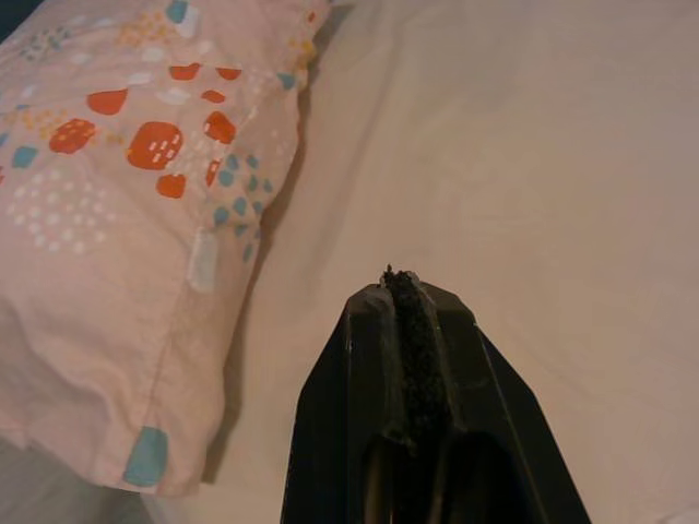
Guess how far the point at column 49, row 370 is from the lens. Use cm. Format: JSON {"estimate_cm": 27.8}
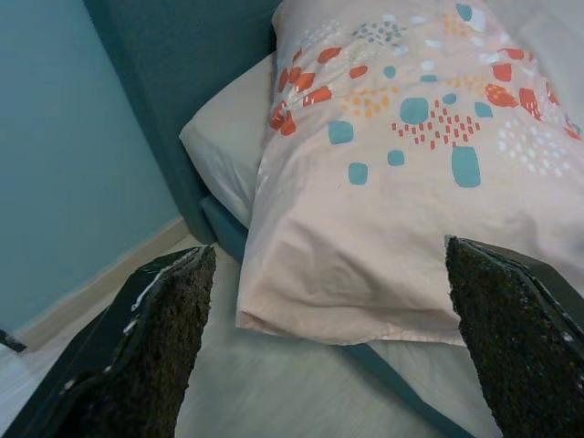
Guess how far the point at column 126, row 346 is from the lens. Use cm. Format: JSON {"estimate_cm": 6.2}
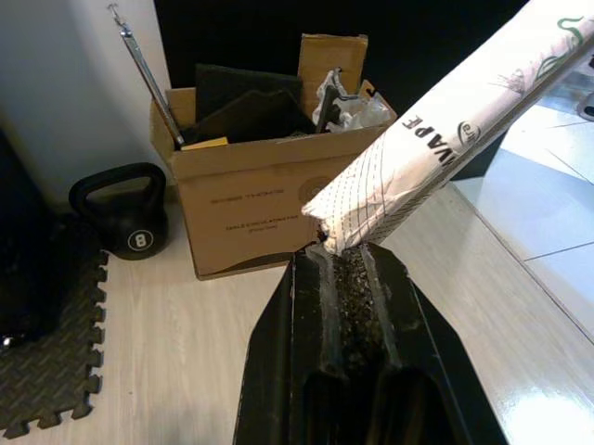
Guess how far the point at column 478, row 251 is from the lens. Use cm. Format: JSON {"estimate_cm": 101.0}
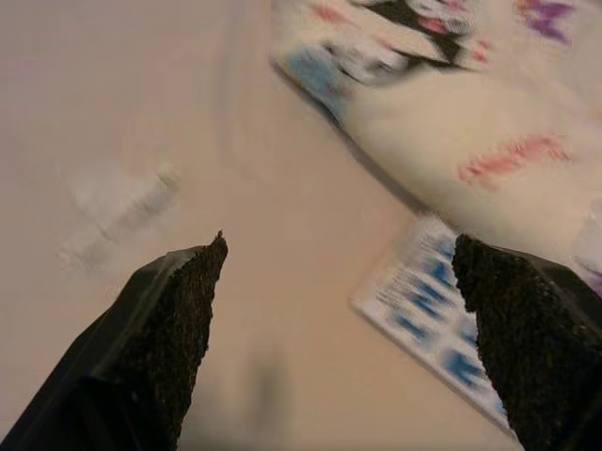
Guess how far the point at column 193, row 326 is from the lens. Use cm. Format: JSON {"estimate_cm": 8.6}
